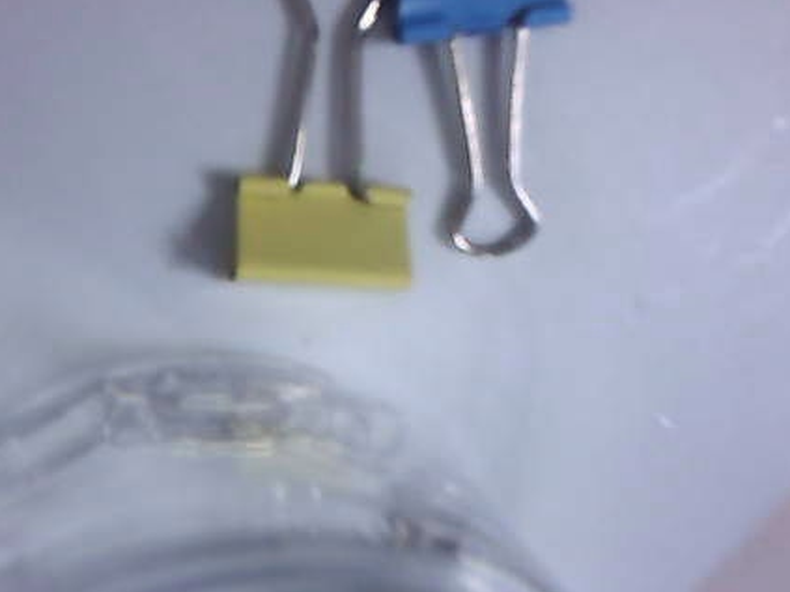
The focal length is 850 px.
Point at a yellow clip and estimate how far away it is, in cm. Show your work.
Position in the image: (310, 234)
Endpoints: (238, 226), (405, 237)
Apparent size = √((405 − 238)² + (237 − 226)²) = 167 px
True size ≈ 2.5 cm
Depth = focal length × true size ÷ apparent size = 850 × 2.5 ÷ 167 = 12.7 cm
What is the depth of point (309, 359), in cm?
13.3
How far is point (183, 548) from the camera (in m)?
0.135
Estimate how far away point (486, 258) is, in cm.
13.5
